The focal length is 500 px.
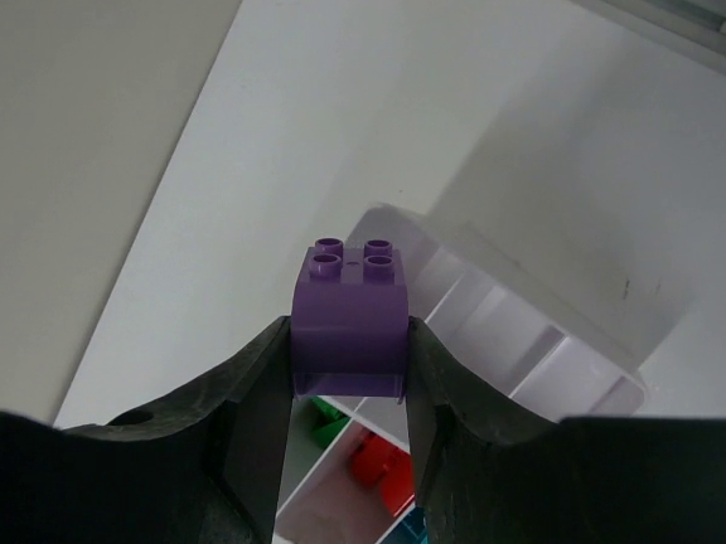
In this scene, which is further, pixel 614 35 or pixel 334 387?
pixel 614 35

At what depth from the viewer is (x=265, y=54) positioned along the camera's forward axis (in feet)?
1.30

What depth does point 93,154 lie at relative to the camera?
386 millimetres

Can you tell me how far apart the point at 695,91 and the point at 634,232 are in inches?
3.27

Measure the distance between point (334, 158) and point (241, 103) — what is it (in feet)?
0.34

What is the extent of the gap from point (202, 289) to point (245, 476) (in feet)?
1.23

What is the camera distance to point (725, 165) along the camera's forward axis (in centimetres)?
26.4

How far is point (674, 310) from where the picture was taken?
0.28 meters

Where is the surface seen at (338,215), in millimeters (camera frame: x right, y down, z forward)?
(-19, -43, 376)

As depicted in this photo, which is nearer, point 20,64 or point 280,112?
point 20,64

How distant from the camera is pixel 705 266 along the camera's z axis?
0.890 feet

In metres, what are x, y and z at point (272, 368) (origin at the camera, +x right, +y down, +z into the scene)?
(-0.020, 0.021, 0.111)

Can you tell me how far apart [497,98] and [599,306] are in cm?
14.6

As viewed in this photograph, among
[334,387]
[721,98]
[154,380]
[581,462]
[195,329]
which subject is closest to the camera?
[581,462]

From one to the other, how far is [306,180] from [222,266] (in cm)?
11.2

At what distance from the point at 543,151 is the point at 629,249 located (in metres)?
0.08

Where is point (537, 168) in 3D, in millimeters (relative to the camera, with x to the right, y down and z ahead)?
(110, -65, 309)

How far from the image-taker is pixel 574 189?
29.9cm

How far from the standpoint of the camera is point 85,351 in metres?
0.53

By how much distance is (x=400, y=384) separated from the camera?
13.9cm

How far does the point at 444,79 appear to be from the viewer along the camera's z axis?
332 mm

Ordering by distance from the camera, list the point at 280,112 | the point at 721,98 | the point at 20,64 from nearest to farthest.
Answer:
1. the point at 721,98
2. the point at 20,64
3. the point at 280,112
